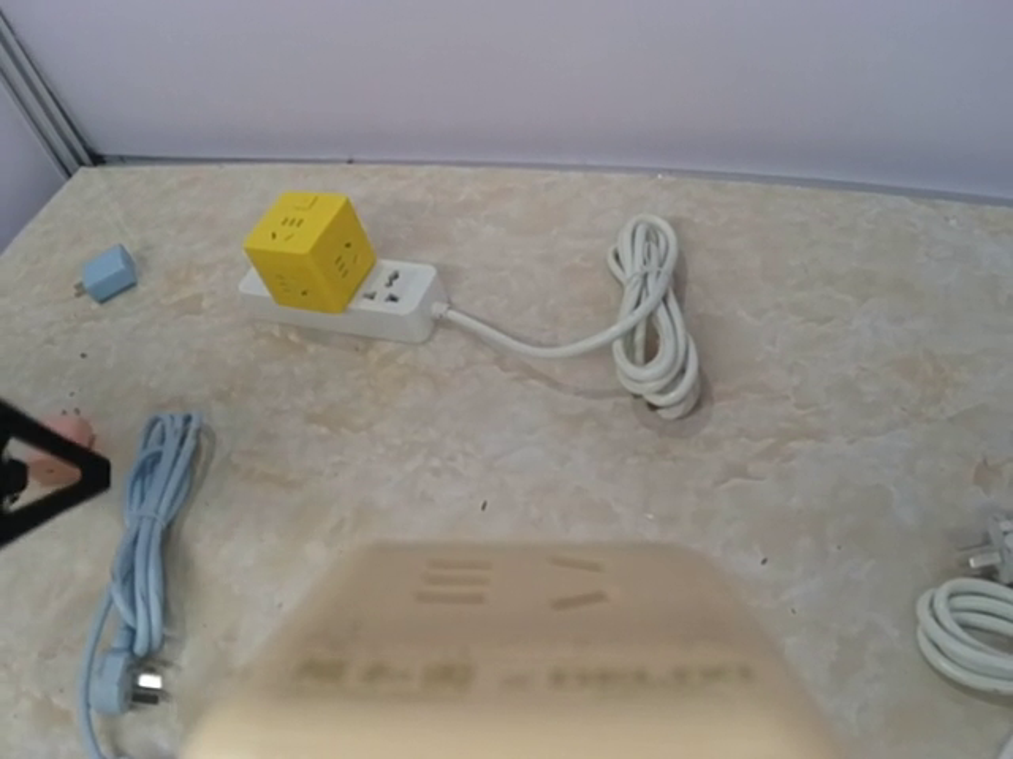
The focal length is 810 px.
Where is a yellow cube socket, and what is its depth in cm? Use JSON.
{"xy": [311, 253], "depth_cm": 51.0}
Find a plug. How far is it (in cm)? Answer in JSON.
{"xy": [111, 272], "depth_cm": 67.1}
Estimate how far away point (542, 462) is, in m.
0.475
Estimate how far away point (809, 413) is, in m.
0.454
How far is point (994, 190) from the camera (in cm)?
54.5
